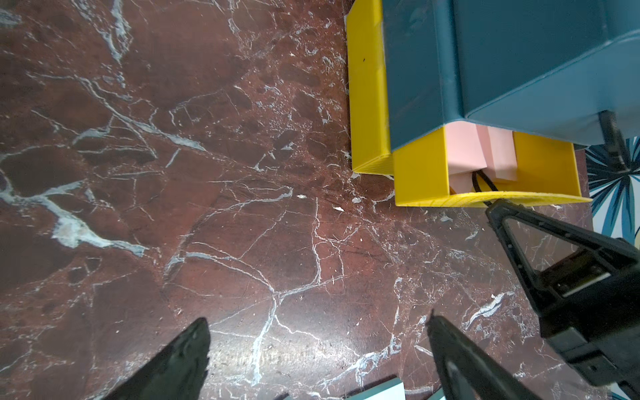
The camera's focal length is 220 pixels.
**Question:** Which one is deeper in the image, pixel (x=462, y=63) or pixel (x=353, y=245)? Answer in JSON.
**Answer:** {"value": "pixel (x=353, y=245)"}

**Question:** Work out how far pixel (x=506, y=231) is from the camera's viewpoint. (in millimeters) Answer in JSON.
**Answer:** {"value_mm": 184}

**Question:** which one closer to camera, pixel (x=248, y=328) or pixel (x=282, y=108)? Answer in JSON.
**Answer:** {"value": "pixel (x=248, y=328)"}

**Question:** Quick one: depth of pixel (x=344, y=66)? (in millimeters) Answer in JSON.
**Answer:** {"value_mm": 308}

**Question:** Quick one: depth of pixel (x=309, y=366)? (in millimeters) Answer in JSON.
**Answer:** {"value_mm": 244}

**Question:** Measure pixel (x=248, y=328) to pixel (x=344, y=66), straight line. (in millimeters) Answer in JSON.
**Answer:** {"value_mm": 323}

